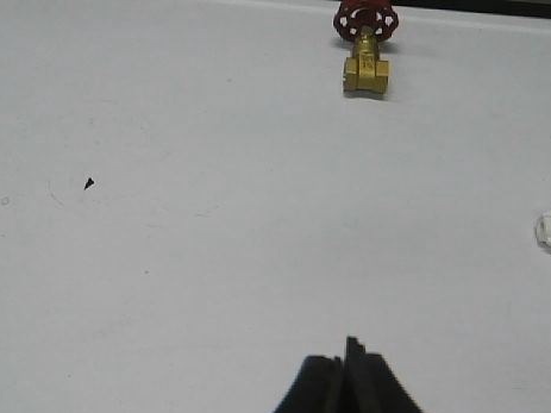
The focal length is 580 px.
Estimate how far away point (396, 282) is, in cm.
37.1
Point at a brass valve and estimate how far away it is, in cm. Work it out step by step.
Location: (365, 72)
Edges: (349, 57), (386, 61)
Size in pixels = sqrt((386 - 349)^2 + (61 - 57)^2) = 37 px
Physical size ≈ 3.0 cm
Depth = focal length * physical size / size in pixels = 580 * 3.0 / 37 = 47.0 cm
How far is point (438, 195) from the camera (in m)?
0.415
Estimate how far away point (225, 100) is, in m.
0.447
